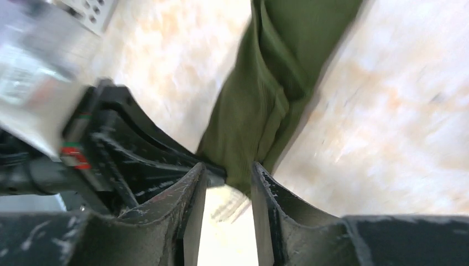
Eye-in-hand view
Question: if the hand moves 3 inches straight ahead, does it still fall short of the olive cloth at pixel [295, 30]
Answer: Yep

Question: Relative to my gripper, is the olive cloth on the left or the right?
Answer: Right

